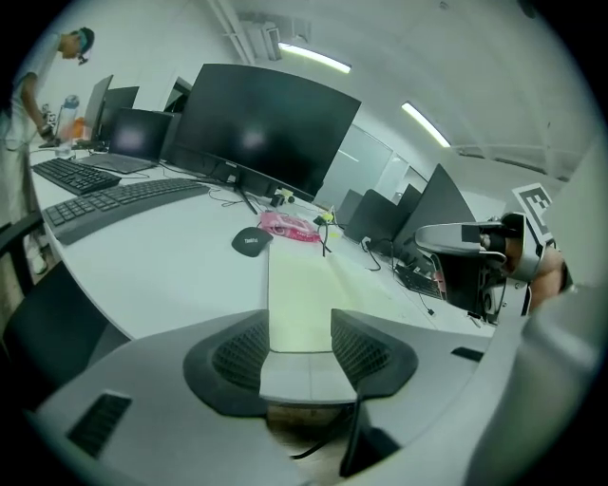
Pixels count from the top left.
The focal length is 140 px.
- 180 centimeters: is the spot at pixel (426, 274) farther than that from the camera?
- no
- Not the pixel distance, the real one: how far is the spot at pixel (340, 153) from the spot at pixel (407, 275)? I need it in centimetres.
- ~312.1 centimeters
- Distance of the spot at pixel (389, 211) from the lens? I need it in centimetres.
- ~59.9 centimeters
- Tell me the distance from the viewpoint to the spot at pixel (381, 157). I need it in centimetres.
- ~288.4 centimeters
